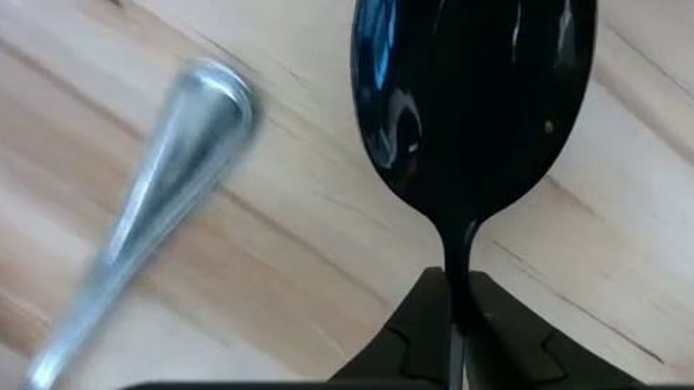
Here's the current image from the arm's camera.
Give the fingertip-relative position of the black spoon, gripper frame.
It's 0 millimetres to the right, 57 millimetres up and 6 millimetres back.
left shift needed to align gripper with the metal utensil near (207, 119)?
Yes.
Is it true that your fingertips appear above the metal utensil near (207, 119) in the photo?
No.
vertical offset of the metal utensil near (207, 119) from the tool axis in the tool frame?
The metal utensil near (207, 119) is 38 millimetres up.
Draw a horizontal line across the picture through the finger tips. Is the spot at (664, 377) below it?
Yes.
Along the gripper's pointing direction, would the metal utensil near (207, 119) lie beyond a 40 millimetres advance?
No.
